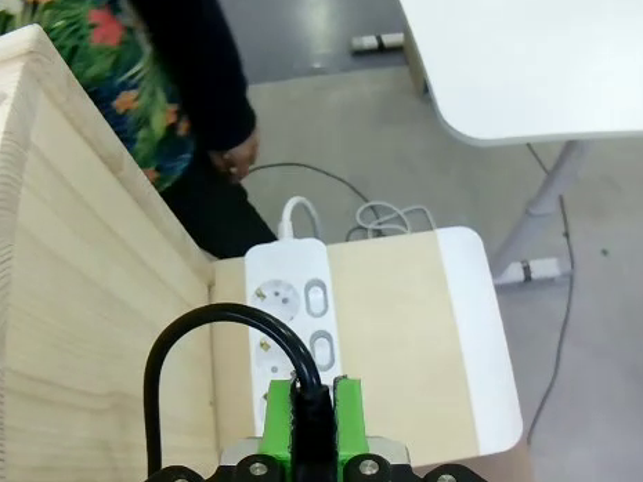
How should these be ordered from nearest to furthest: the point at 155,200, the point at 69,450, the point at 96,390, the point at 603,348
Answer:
the point at 69,450, the point at 96,390, the point at 155,200, the point at 603,348

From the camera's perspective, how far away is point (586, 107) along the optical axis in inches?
22.53

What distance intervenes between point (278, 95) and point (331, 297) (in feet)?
4.802

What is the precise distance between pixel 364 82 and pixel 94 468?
170.1cm

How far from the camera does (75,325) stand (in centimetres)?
19.1

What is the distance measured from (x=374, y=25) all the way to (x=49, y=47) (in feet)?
6.080

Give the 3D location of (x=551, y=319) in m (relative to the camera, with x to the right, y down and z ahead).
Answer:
(0.668, 0.220, 1.336)

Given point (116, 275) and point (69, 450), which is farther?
point (116, 275)

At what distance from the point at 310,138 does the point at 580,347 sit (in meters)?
1.071

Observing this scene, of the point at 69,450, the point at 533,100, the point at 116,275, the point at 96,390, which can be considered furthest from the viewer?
the point at 533,100

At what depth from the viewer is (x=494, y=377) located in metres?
0.387

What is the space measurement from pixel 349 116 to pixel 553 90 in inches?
44.37

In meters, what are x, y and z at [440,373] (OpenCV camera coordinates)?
(0.098, 0.108, 0.393)

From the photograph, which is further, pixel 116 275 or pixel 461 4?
pixel 461 4

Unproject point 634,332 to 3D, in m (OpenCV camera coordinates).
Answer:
(0.950, 0.260, 1.294)

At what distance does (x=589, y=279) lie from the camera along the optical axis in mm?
1372

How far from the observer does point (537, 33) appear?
2.055 feet

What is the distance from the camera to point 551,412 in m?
1.227

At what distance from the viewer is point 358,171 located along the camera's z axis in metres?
1.576

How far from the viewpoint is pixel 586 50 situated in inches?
24.13

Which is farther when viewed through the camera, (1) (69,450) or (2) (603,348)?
(2) (603,348)

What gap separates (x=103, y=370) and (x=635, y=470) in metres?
1.485

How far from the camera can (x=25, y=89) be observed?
6.61 inches
